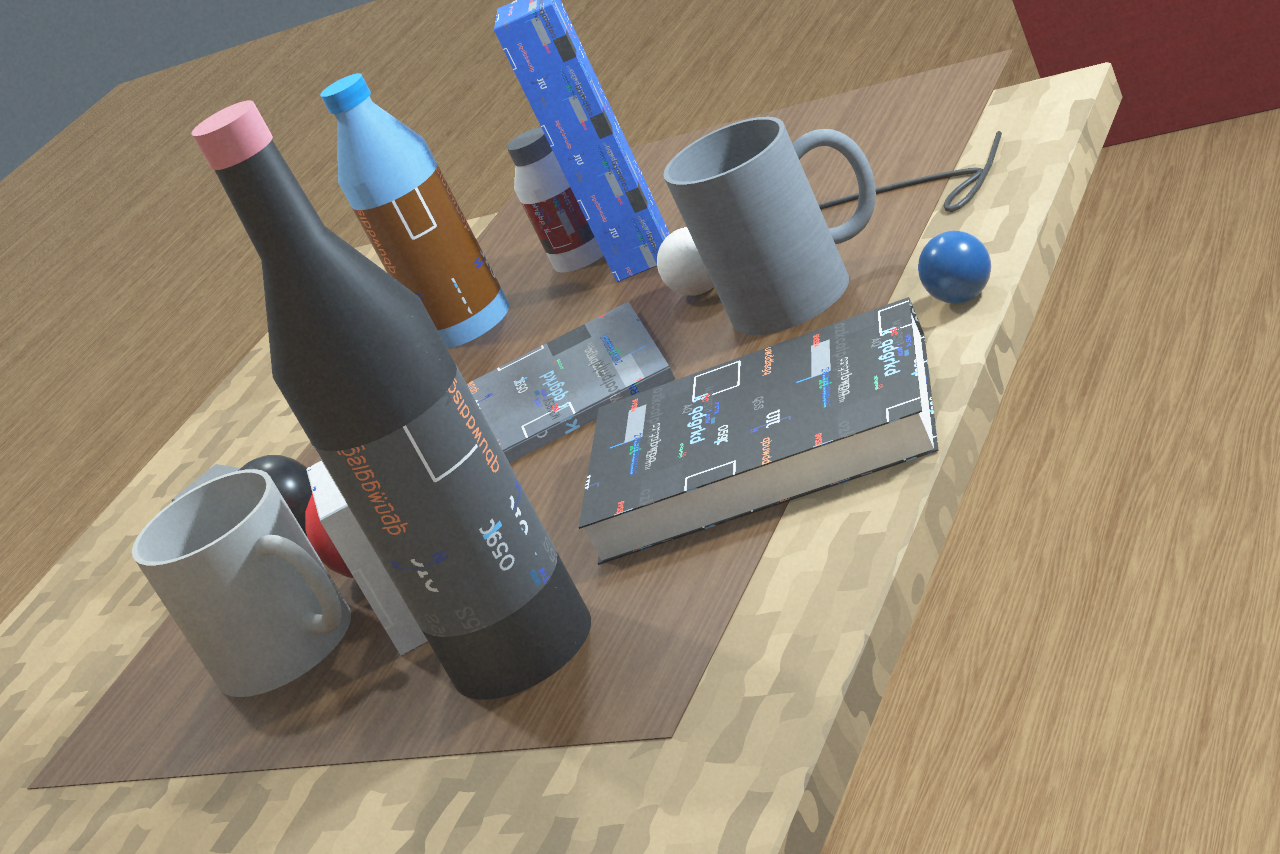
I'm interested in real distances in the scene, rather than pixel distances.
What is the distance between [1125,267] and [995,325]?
1990 millimetres

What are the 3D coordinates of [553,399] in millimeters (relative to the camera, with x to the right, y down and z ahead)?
(-52, -16, 1213)

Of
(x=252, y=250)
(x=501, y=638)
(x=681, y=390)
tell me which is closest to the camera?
(x=501, y=638)

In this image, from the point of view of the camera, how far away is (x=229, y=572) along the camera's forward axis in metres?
1.044

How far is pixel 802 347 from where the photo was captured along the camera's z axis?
3.595 feet

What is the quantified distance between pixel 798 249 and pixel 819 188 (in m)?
0.186

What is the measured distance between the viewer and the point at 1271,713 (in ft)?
6.792

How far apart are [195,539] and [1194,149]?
2442 mm

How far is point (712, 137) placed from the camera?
3.940ft

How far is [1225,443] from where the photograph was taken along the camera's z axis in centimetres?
250.6

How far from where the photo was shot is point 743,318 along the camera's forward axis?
1.190m

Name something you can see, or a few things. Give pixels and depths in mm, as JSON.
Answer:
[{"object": "ball", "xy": [682, 265], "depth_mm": 1249}]

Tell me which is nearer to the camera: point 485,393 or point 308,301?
point 308,301

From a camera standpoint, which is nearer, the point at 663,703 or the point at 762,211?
the point at 663,703

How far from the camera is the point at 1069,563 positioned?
243.3 cm

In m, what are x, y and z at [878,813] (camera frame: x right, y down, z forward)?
(0.258, 0.419, 2.196)

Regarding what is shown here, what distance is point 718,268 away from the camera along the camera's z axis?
1176 millimetres

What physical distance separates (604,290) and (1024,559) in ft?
4.136
